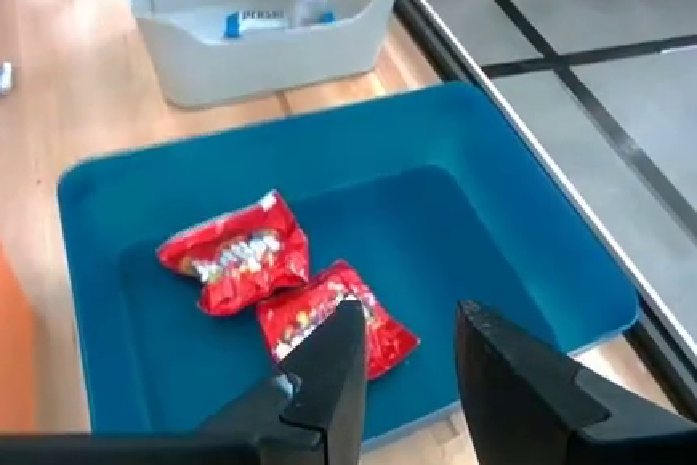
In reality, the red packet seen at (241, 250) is 6.8 centimeters wide.
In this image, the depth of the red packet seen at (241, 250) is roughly 30.5 centimeters.
